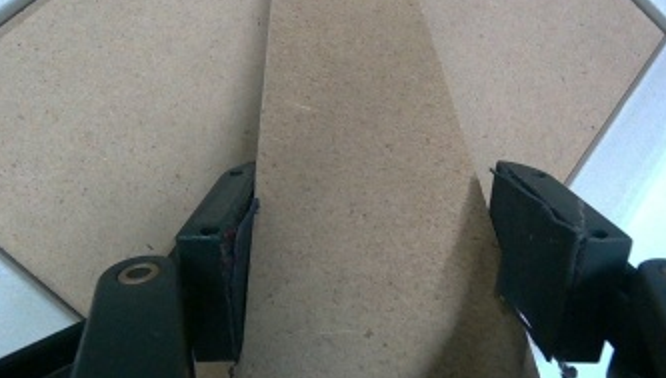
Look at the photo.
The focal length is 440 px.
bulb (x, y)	No bulb in this image
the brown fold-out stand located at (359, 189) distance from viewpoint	9.3 cm
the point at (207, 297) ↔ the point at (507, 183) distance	6.1 cm
